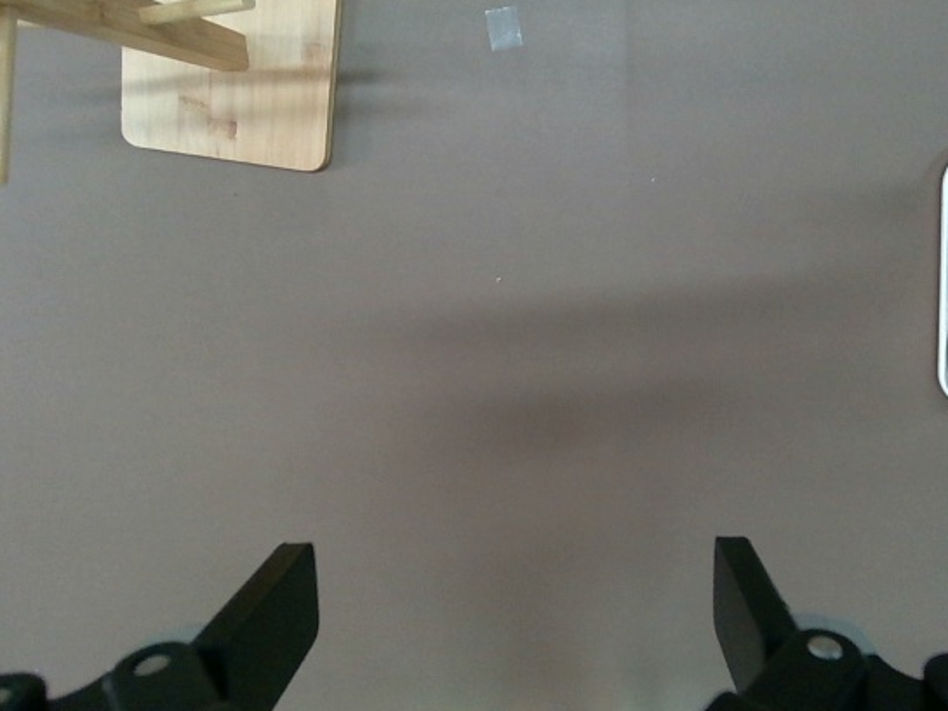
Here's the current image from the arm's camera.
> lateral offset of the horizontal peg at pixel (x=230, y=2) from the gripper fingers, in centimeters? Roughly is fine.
left by 17
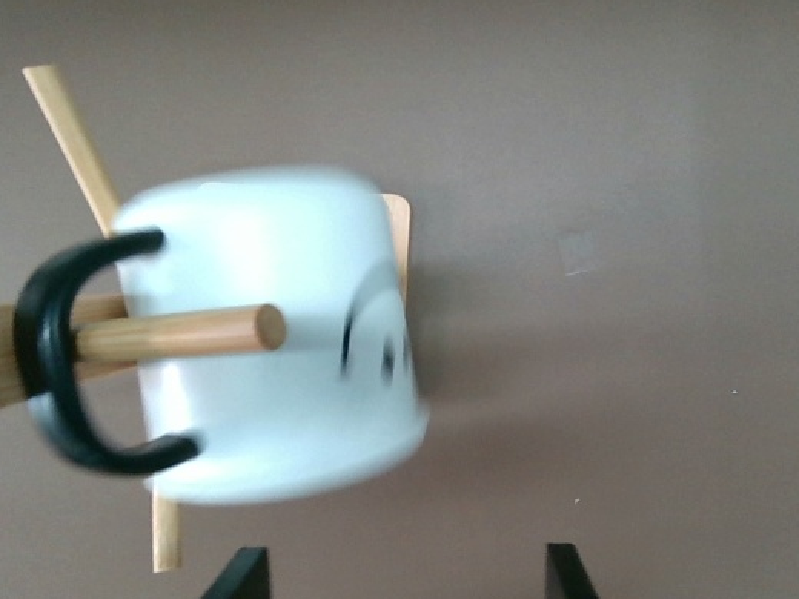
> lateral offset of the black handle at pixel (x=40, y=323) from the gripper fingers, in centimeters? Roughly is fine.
left by 8
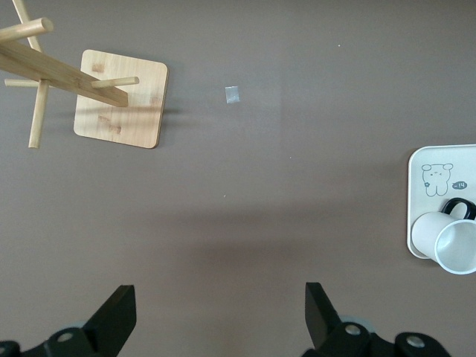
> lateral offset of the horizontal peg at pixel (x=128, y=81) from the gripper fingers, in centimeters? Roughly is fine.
left by 14
